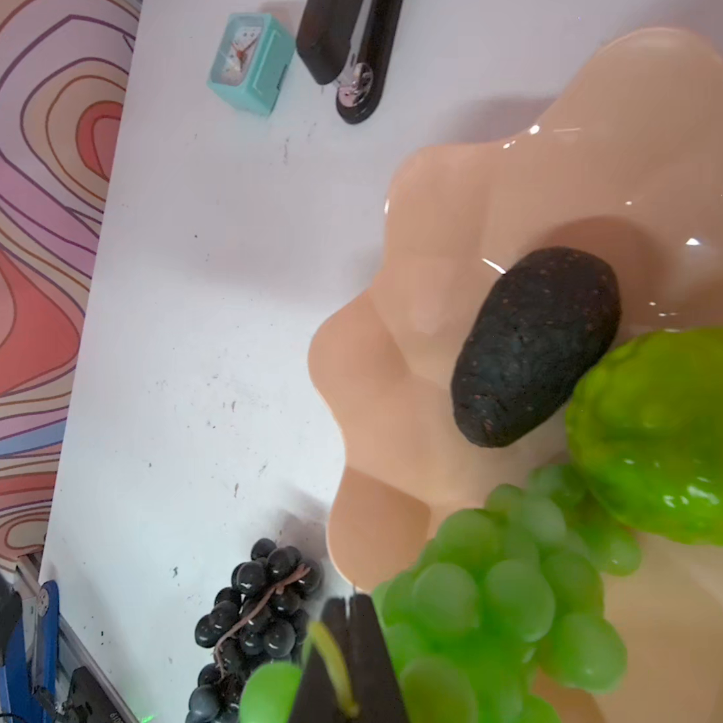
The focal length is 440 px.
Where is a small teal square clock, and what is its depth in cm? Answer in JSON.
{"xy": [250, 62], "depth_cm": 34.9}
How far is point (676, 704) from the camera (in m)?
0.155
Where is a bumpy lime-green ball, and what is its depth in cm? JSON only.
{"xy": [695, 435], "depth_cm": 13.2}
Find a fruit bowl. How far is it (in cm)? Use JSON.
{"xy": [392, 329], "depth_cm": 24.1}
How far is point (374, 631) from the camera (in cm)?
8.1
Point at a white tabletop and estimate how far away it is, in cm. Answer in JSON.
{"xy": [206, 281], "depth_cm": 40.7}
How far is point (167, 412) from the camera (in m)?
0.426
